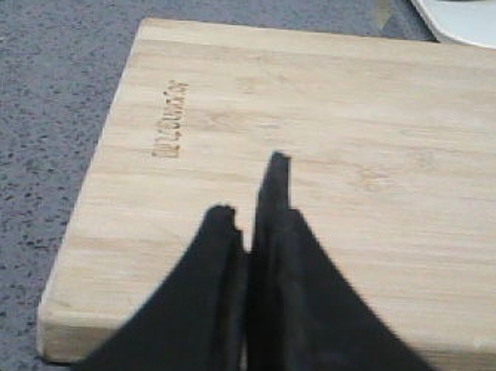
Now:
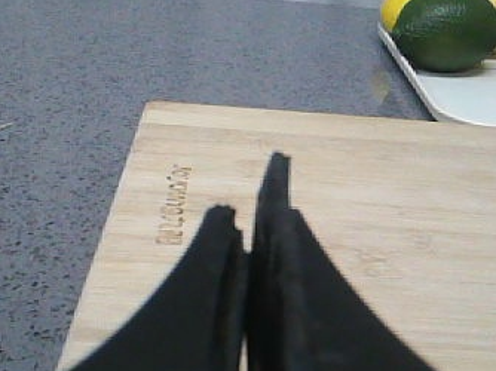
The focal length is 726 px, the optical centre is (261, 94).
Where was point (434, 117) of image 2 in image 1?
[437, 39]
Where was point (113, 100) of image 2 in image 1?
[108, 17]
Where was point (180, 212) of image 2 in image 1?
[177, 127]
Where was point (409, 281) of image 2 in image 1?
[409, 196]
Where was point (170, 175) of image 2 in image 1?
[166, 91]
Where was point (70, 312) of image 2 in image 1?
[64, 222]
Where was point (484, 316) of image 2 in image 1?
[486, 231]
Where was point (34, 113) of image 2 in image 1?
[27, 29]
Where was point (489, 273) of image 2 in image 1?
[491, 190]
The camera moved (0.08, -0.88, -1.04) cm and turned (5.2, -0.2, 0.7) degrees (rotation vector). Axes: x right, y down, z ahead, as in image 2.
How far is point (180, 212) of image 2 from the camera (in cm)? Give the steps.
In image 1: (177, 127)
Lens distortion: small
With the camera's turn undone = (177, 127) rotated by (-5.2, 0.2, -0.7) degrees = (180, 194)
Parallax in y = 194 - 212 = -18 px
Pixels from centre = 194 - 94 = 100 px
Depth = (focal length × move down - pixels from centre × move ahead) / parallax = (726 × (-0.88) - 100 × (-1.04)) / (-18) = (-638.88 - (-104)) / (-18) = -534.88 / (-18) = 29.7 cm
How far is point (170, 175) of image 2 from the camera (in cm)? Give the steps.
In image 1: (166, 91)
Lens distortion: small
With the camera's turn undone = (166, 91) rotated by (-5.2, 0.2, -0.7) degrees = (169, 158)
Parallax in y = 158 - 175 = -17 px
Pixels from centre = 158 - 94 = 64 px
Depth = (focal length × move down - pixels from centre × move ahead) / parallax = (726 × (-0.88) - 64 × (-1.04)) / (-17) = (-638.88 - (-66.56)) / (-17) = -572.32 / (-17) = 33.7 cm
